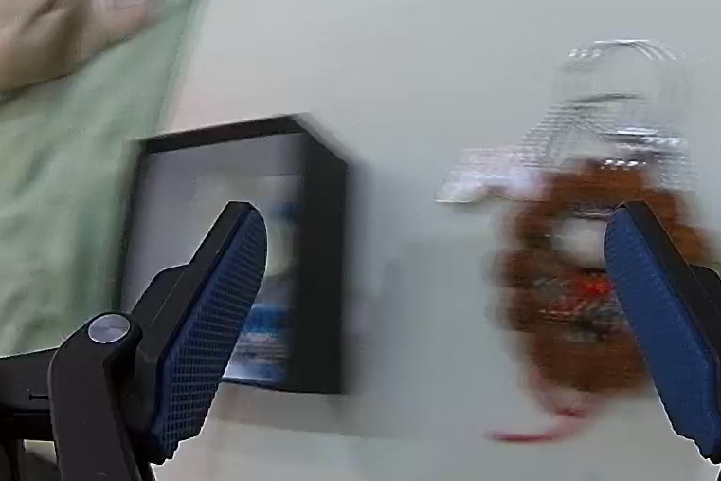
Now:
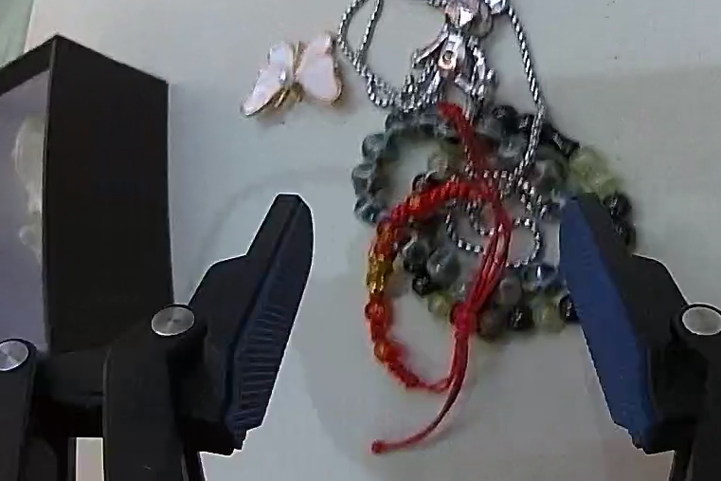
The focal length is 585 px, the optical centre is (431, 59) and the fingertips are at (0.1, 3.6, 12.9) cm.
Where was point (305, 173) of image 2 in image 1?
[484, 248]
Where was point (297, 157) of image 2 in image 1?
[481, 238]
